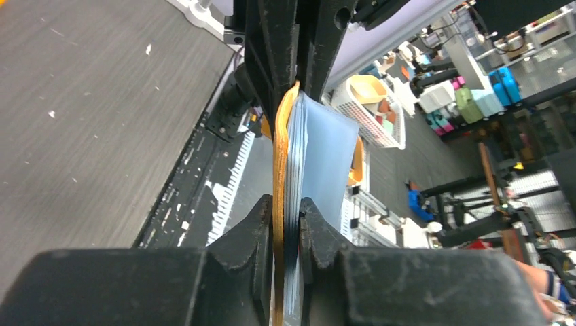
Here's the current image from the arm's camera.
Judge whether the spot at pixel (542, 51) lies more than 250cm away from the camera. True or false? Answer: true
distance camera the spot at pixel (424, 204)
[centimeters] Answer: 349.6cm
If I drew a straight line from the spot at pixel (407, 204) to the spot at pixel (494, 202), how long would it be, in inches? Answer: 34.3in
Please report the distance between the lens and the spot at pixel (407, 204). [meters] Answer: 3.265m
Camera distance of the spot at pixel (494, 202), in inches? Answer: 100.1in
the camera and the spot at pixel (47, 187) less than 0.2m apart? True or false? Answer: false
